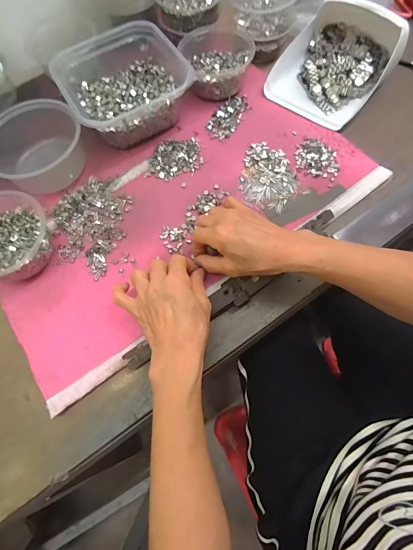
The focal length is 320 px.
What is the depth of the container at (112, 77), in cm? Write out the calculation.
Edges: (71, 111), (183, 56)
Physical size ≈ 18.9 cm
Apparent size = √((183 - 71)² + (111 - 56)²) = 125 px
Depth = focal length · physical size / apparent size = 320 · 18.9 / 125 = 48.4 cm
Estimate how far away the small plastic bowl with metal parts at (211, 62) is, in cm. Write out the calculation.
Edges: (177, 48), (255, 48)
Physical size ≈ 12.5 cm
Apparent size = 255 - 177 = 78 px
Depth = focal length · physical size / apparent size = 320 · 12.5 / 78 = 51.3 cm
